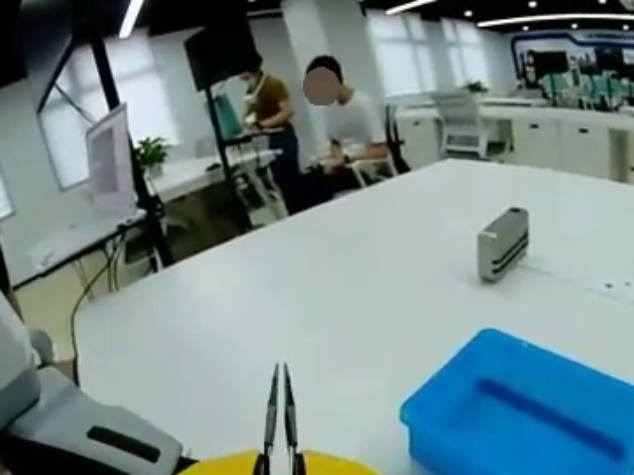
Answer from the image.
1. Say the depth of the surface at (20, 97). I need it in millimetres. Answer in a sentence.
The surface at (20, 97) sits 3113mm from the camera.
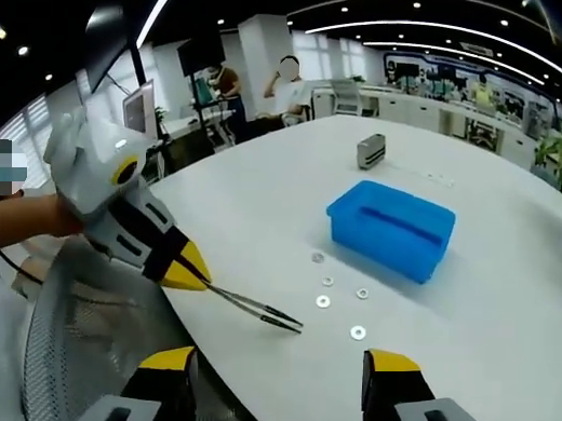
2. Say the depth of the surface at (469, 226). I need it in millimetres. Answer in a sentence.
The surface at (469, 226) sits 313mm from the camera.
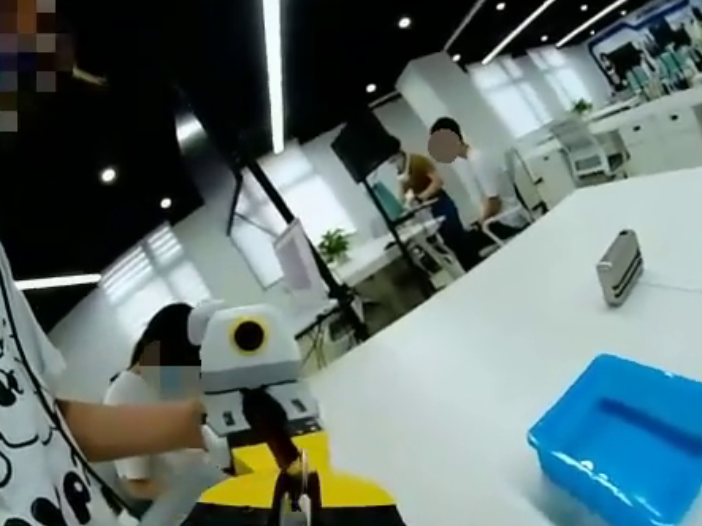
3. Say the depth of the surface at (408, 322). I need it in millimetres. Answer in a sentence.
The surface at (408, 322) sits 799mm from the camera.
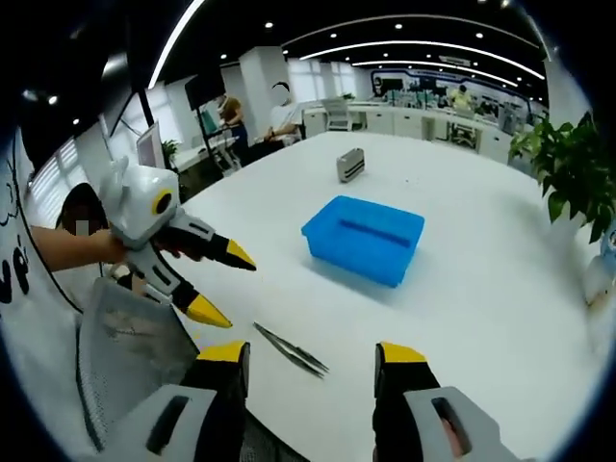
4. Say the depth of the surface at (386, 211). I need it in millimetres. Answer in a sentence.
The surface at (386, 211) sits 324mm from the camera.
